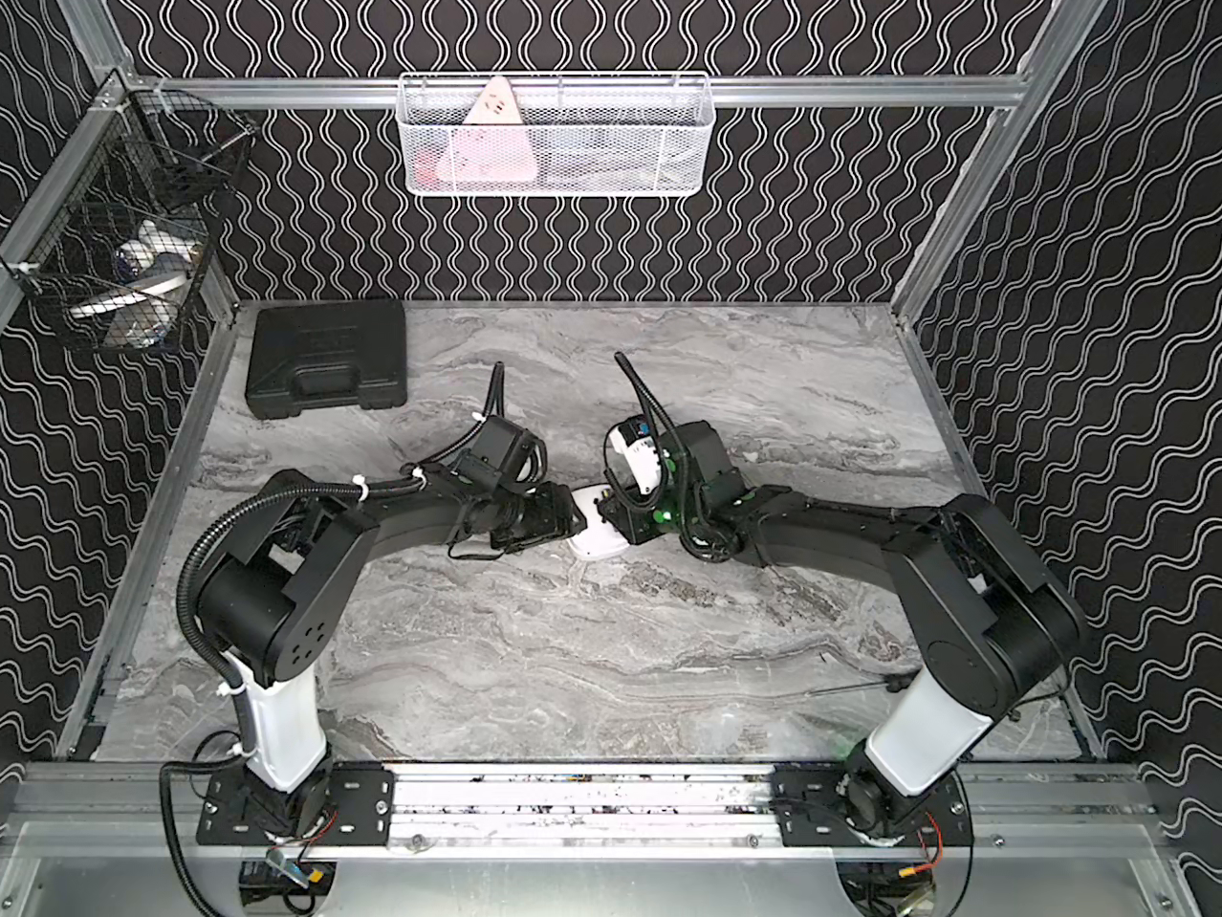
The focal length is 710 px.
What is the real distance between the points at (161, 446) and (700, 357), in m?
0.86
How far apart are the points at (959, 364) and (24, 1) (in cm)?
134.3
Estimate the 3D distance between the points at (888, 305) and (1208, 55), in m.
0.59
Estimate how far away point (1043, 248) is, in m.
0.94
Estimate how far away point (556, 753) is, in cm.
79.6
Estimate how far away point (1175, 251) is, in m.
1.11
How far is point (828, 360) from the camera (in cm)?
116.3
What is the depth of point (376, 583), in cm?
92.5
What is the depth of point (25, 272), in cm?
72.0
